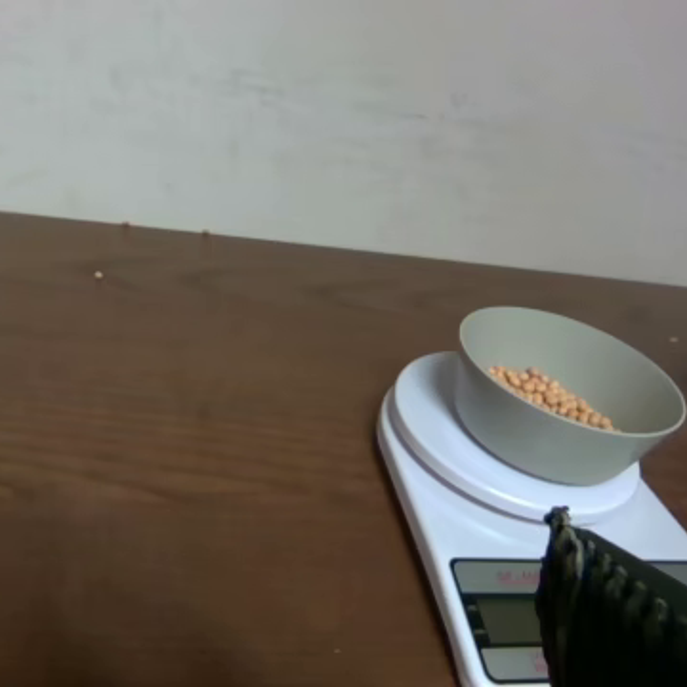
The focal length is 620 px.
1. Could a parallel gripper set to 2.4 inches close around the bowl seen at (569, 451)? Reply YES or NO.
NO
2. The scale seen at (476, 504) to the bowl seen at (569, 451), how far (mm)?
Approx. 52 millimetres
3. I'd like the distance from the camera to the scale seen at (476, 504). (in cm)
Approx. 31.4 centimetres
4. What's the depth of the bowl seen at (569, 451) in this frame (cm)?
Approx. 29.7 centimetres
